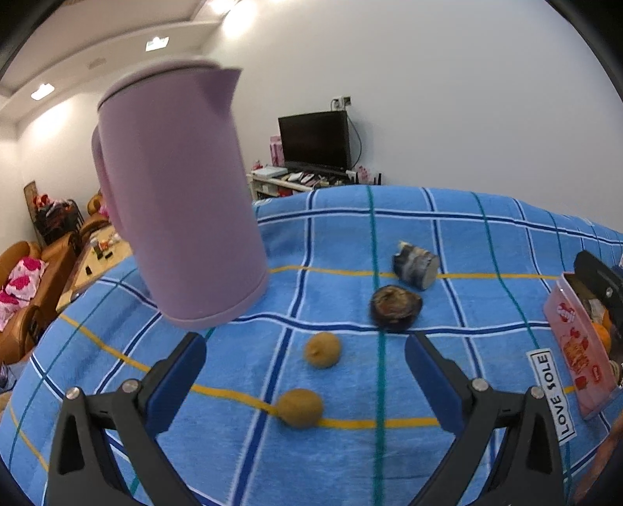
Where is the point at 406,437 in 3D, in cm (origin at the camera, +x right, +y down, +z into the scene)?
(6.0, 11.2, 10.6)

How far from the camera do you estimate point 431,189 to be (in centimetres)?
29.5

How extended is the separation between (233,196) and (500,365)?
0.262 m

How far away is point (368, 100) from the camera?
1369mm

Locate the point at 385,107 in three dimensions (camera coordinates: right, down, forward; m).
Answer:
(0.488, -0.957, 1.302)

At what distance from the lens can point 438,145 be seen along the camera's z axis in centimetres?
116.4

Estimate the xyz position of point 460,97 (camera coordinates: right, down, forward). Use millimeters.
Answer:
(814, -859, 911)

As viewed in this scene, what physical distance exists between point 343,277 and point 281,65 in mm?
2404

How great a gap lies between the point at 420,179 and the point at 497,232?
50.22 inches

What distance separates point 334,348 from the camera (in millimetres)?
156

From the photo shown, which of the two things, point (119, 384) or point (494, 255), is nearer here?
point (119, 384)

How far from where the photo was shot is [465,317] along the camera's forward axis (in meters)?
0.183

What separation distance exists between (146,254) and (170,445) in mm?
153

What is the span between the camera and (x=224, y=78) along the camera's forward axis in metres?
0.135

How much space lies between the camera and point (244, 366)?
162 millimetres

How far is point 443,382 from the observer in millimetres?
69

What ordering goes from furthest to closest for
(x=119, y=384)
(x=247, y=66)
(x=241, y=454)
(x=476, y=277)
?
(x=247, y=66), (x=476, y=277), (x=119, y=384), (x=241, y=454)

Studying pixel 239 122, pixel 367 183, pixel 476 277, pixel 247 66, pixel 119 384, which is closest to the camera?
pixel 119 384

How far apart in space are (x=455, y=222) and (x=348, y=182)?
135.1 centimetres

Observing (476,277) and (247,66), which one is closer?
(476,277)

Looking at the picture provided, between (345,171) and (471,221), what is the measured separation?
1.472m

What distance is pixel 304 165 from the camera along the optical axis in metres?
1.948
